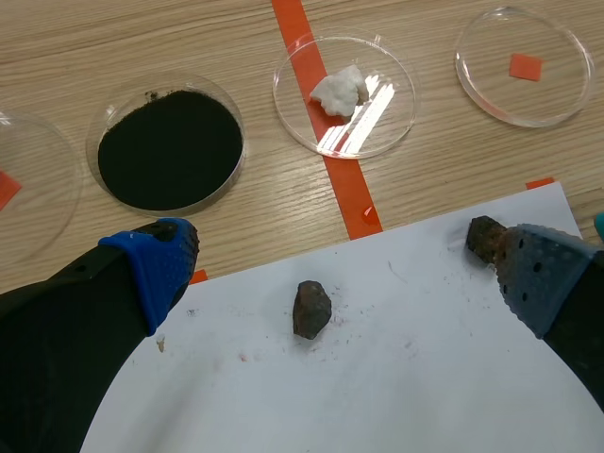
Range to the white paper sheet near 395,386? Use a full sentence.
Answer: The distance from the camera to the white paper sheet near 395,386 comes out to 192 mm.
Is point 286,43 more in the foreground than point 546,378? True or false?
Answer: False
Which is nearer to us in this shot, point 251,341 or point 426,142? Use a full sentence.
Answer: Looking at point 251,341 and point 426,142, the camera sits closer to point 251,341.
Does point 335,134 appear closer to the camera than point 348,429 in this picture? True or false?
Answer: False
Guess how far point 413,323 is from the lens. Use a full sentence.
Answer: The distance from the camera to point 413,323 is 202 mm.
